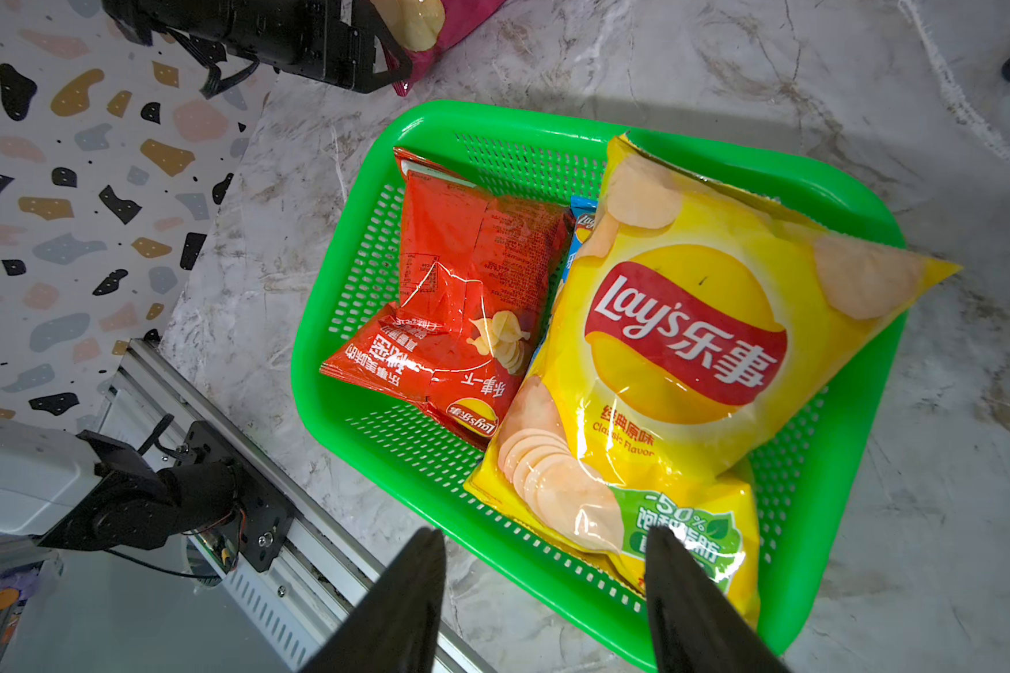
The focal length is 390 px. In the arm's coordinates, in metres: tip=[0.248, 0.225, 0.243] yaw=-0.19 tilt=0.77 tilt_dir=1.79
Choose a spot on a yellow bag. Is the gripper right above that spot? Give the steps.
Yellow bag: at (720, 304)
Going straight down, the gripper lands at: (615, 491)
Offset right in the picture ~ 0.049 m
Offset up in the picture ~ 0.074 m
Picture right, in the arm's axes = (cos(yaw), sin(yaw)) = (cos(-0.19), sin(-0.19)) = (0.982, -0.189)
Picture up, in the arm's axes = (-sin(yaw), cos(yaw)) = (0.189, 0.982)
Move = offset right * picture right + offset up * picture up = 0.049 * (0.982, -0.189) + 0.074 * (0.189, 0.982) = (0.062, 0.063) m
New position = tip + move = (0.248, 0.225) + (0.062, 0.063) = (0.310, 0.288) m
Length of the move = sqrt(0.062**2 + 0.063**2) = 0.088 m
Lined up (within 0.02 m)? 0.088 >= 0.02, so no
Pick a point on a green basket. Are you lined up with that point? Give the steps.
Green basket: at (535, 156)
Going straight down, the gripper lands at: (615, 491)
Offset right in the picture ~ -0.064 m
Offset up in the picture ~ 0.213 m
Picture right, in the arm's axes = (cos(yaw), sin(yaw)) = (cos(-0.19), sin(-0.19)) = (0.982, -0.189)
Picture up, in the arm's axes = (-sin(yaw), cos(yaw)) = (0.189, 0.982)
Move = offset right * picture right + offset up * picture up = -0.064 * (0.982, -0.189) + 0.213 * (0.189, 0.982) = (-0.023, 0.221) m
New position = tip + move = (0.248, 0.225) + (-0.023, 0.221) = (0.225, 0.446) m
Length of the move = sqrt((-0.023)**2 + 0.221**2) = 0.222 m
Lined up (within 0.02 m)? 0.222 >= 0.02, so no
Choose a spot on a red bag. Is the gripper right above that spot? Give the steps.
Red bag: at (443, 350)
Going straight down, the gripper lands at: (615, 491)
Offset right in the picture ~ -0.140 m
Offset up in the picture ~ 0.078 m
Picture right, in the arm's axes = (cos(yaw), sin(yaw)) = (cos(-0.19), sin(-0.19)) = (0.982, -0.189)
Picture up, in the arm's axes = (-sin(yaw), cos(yaw)) = (0.189, 0.982)
Move = offset right * picture right + offset up * picture up = -0.140 * (0.982, -0.189) + 0.078 * (0.189, 0.982) = (-0.123, 0.103) m
New position = tip + move = (0.248, 0.225) + (-0.123, 0.103) = (0.125, 0.328) m
Length of the move = sqrt((-0.123)**2 + 0.103**2) = 0.160 m
Lined up (within 0.02 m)? 0.160 >= 0.02, so no
